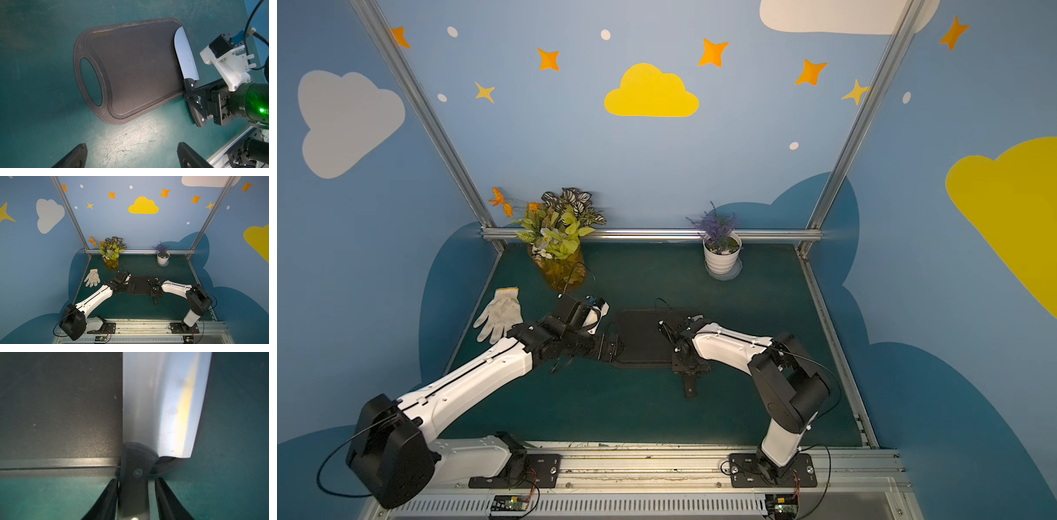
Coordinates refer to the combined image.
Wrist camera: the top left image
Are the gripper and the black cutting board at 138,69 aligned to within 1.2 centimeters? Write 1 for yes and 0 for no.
0

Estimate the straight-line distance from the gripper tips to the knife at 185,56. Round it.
0.26 meters.

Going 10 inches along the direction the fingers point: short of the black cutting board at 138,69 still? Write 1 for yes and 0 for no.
0

